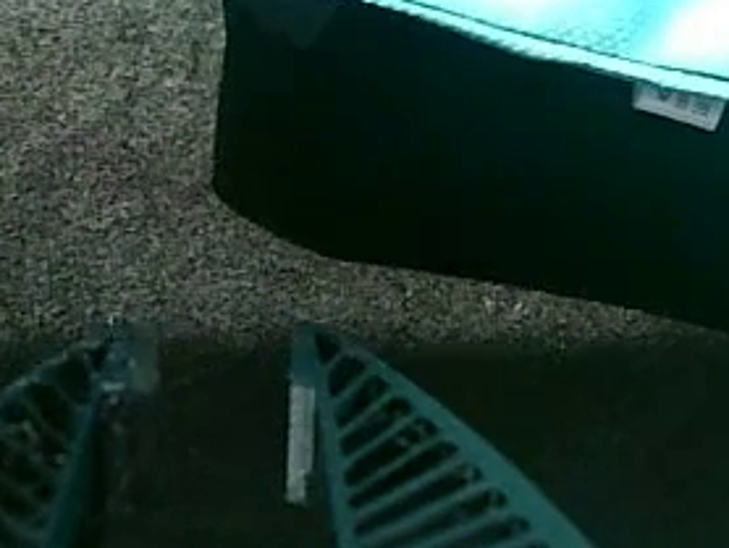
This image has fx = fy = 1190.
[INFO] deeper object, the spot at pixel [557, 182] vs the spot at pixel [48, 475]: The spot at pixel [557, 182].
[INFO] the black shirt seen at [551, 190] depth from viewpoint: 8.9in.
[INFO] point-to-point distance the spot at pixel [470, 103]–the black shirt seen at [551, 190]: 0.9in.
